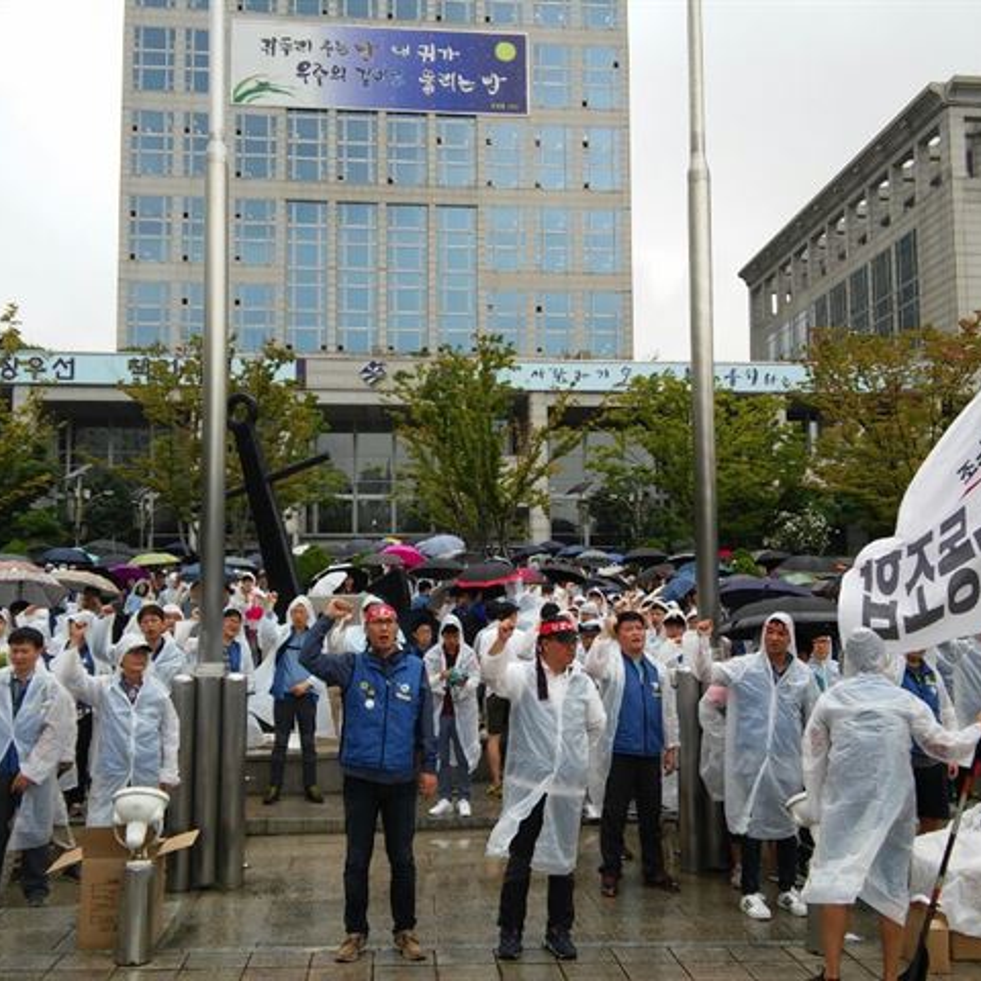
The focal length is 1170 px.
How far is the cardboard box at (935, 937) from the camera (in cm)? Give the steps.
Opposite edges: (916, 901), (947, 973)
Physical size: about 42.4 cm
Apparent size = sqrt((947 - 916)^2 + (973 - 901)^2) = 78 px
Depth = focal length * physical size / apparent size = 1170 * 42.4 / 78 = 636.0 cm
